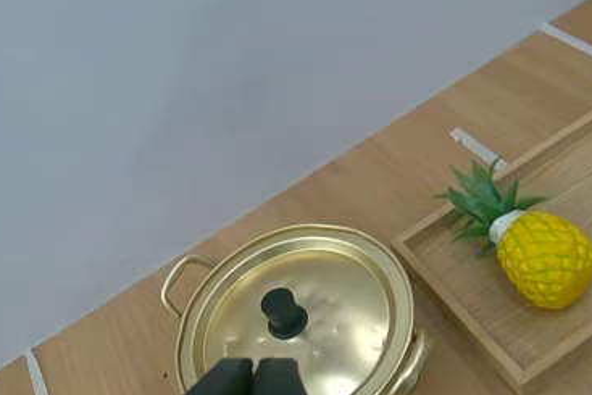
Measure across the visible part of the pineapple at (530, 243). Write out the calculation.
Real span ~ 12.5 cm
Endpoints: (456, 180), (585, 290)
Span in the image = sqrt((585 - 456)**2 + (290 - 180)**2) = 170 px
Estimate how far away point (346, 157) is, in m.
0.63
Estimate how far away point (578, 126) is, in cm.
53.2
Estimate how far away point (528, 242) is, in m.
0.42
